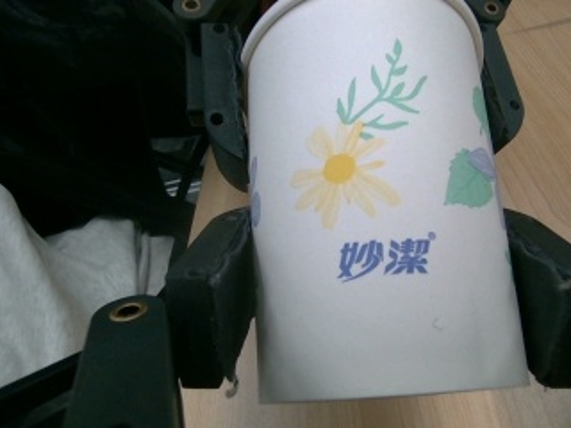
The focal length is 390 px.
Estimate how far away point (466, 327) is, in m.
0.074
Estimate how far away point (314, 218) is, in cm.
7.8
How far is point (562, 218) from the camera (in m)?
0.238
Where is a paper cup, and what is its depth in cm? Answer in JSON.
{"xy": [389, 320], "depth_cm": 7.2}
